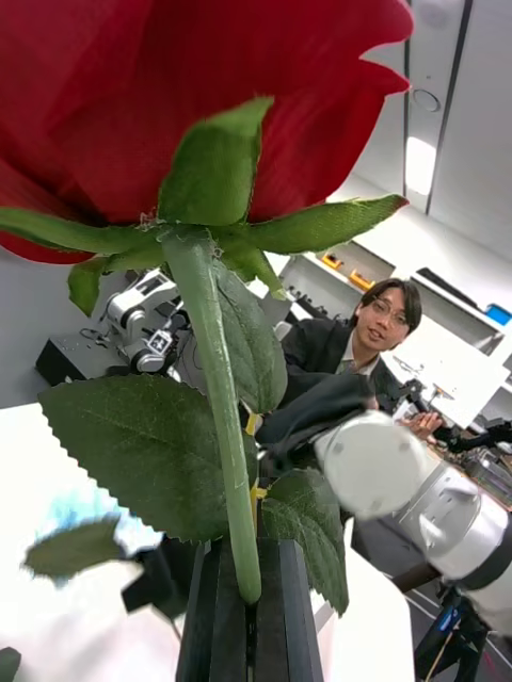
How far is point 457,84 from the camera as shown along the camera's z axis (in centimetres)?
322.6

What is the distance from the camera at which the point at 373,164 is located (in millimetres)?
5231

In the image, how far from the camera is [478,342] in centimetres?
533.1

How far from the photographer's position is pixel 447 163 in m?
4.26

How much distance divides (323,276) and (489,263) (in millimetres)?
2084

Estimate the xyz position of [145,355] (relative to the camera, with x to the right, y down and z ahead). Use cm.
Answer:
(-58.2, 7.7, 225.6)

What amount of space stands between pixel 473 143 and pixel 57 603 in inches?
176.11

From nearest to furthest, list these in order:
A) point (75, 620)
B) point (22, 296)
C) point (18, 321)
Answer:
point (75, 620)
point (18, 321)
point (22, 296)

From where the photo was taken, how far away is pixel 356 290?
5.65 meters

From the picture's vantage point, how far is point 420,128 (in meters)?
4.00

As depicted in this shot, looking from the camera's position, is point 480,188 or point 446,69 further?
point 480,188

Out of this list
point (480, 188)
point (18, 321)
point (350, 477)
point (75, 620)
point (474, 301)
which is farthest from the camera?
point (474, 301)

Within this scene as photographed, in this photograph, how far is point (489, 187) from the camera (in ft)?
13.79

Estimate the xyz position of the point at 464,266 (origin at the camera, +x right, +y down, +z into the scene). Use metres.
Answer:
(2.707, -0.957, 5.344)

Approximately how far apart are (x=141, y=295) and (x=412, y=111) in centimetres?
330.8

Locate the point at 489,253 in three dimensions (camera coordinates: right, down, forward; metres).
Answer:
(2.983, -1.121, 5.265)

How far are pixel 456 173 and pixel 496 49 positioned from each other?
1.68 m

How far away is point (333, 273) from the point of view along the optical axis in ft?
18.51

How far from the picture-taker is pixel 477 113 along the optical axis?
3365 millimetres

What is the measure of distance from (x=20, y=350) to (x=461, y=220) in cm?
506.7

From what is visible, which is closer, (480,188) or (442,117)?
(442,117)

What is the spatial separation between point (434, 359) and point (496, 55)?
84.20 inches

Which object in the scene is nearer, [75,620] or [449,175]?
[75,620]
